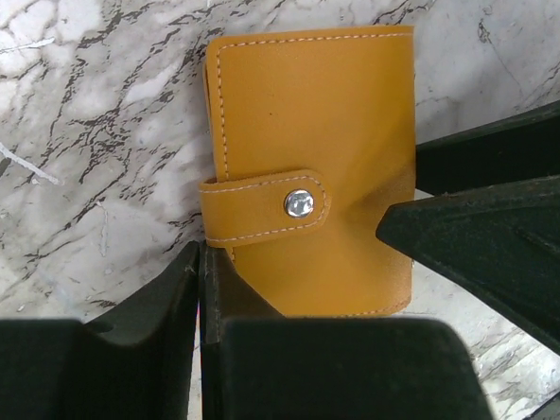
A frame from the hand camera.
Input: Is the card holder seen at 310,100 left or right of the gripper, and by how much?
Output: right by 35 mm
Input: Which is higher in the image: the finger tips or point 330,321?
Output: the finger tips
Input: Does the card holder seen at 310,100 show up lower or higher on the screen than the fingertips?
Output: higher
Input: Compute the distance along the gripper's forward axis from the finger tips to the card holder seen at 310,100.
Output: roughly 24 mm
